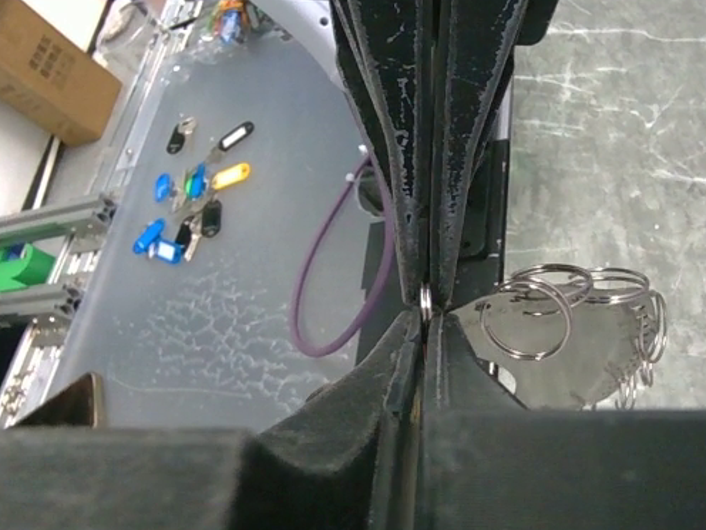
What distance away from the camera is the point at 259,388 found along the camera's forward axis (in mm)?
552

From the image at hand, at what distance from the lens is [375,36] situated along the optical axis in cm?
12.2

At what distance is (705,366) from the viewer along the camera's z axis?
14.29 inches

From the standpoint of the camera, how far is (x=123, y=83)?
2934 mm

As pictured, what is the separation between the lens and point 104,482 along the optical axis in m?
0.034

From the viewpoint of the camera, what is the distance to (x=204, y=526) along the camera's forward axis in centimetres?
3.2

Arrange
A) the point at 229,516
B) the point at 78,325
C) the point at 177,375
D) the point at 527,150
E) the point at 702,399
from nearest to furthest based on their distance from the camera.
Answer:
1. the point at 229,516
2. the point at 702,399
3. the point at 527,150
4. the point at 177,375
5. the point at 78,325

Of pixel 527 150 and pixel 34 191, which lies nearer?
pixel 527 150

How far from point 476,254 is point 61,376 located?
0.474 meters

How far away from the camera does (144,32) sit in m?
3.015

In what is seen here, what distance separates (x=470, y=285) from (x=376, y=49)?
374 mm

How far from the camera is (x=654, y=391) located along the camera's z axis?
0.375 m

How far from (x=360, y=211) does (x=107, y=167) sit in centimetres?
44.3

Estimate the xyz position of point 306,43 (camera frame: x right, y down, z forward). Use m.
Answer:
(-0.031, -0.155, 0.438)

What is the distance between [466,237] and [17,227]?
64.6 cm

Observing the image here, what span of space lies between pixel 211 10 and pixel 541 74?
55.0 cm

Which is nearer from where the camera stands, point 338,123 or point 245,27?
point 338,123

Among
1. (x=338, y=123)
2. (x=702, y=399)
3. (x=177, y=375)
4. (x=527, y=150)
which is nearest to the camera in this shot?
(x=702, y=399)

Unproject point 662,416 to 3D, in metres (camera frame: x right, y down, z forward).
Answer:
(0.017, 0.008, 0.032)

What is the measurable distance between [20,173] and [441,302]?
3002mm

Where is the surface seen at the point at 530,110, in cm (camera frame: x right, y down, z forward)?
(15.8, -13.8, 53.2)

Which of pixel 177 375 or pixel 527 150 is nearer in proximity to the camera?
pixel 527 150

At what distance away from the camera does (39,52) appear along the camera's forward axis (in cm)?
260.3
